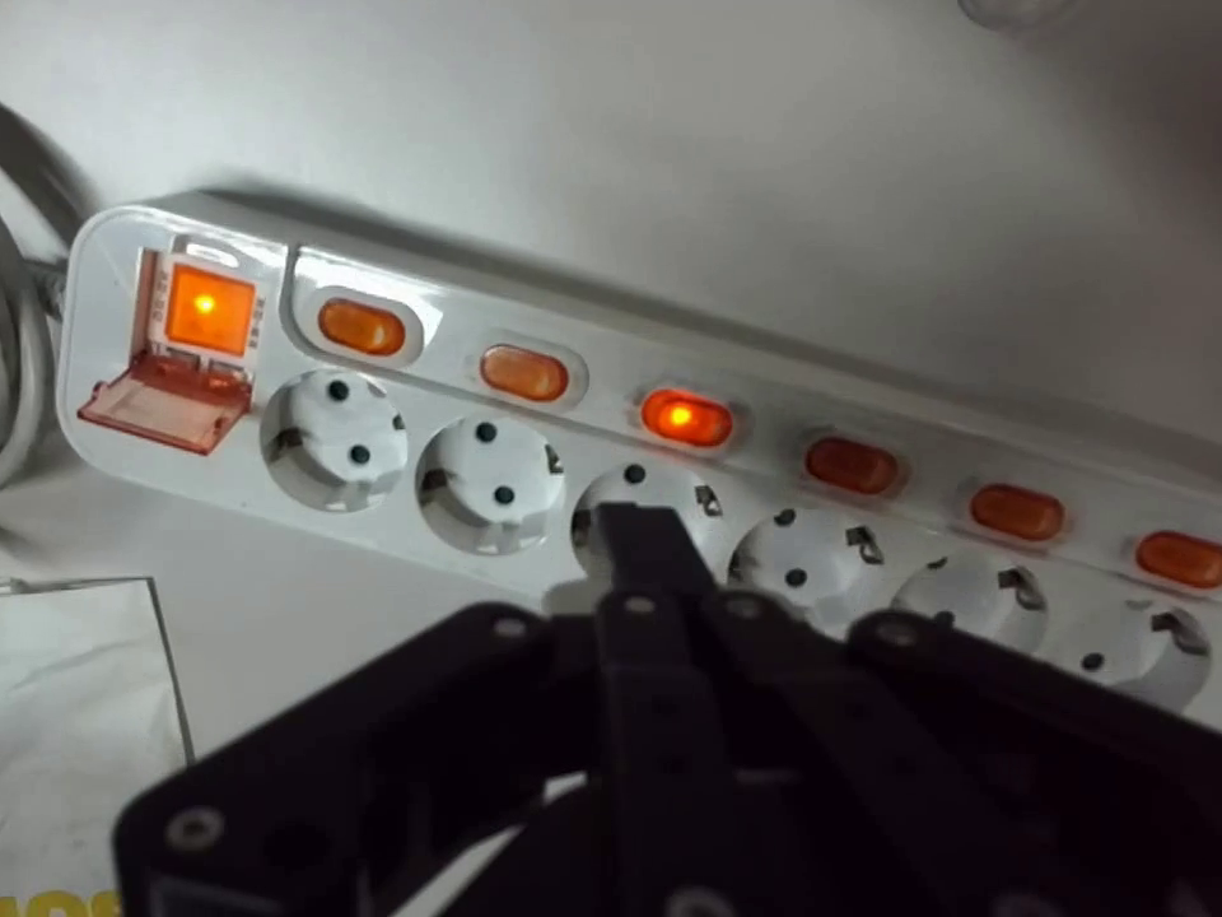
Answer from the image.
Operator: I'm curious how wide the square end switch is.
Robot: 2.2 cm
